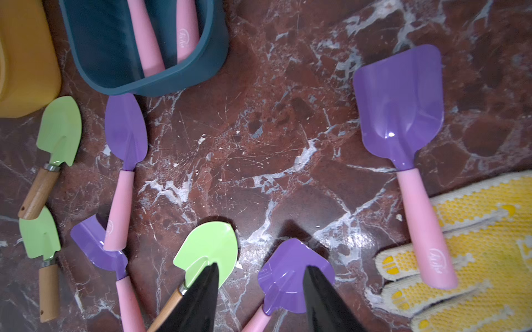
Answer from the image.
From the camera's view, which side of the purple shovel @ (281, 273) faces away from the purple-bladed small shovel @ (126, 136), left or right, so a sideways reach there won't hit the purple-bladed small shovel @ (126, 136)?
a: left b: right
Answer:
b
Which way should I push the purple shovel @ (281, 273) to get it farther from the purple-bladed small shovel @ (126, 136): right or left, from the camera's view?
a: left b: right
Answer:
b
